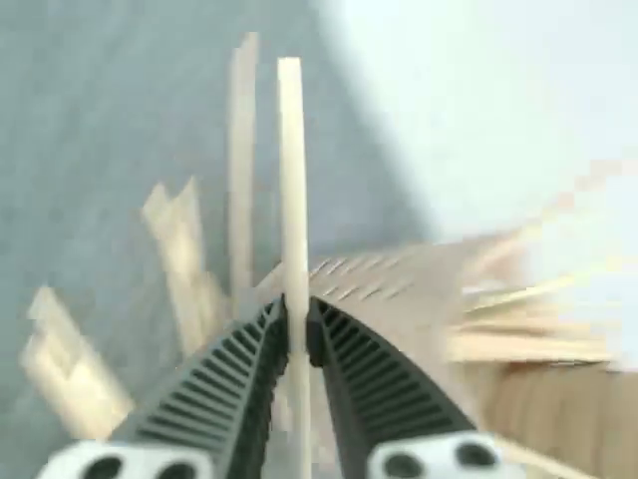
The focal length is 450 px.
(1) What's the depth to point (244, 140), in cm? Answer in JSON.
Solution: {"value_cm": 30.2}
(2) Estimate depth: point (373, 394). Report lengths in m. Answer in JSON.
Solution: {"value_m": 0.092}
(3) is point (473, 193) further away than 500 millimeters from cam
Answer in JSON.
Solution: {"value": false}
